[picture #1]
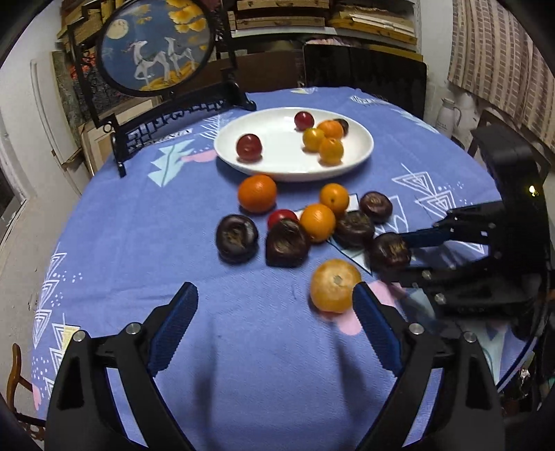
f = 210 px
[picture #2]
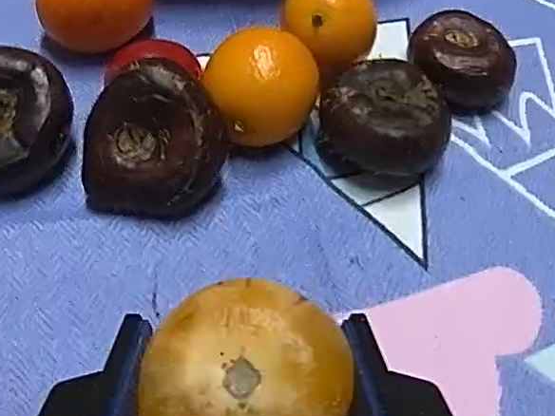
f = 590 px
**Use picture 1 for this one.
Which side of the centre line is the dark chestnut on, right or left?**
Right.

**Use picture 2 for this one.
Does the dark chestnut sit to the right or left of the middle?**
Left.

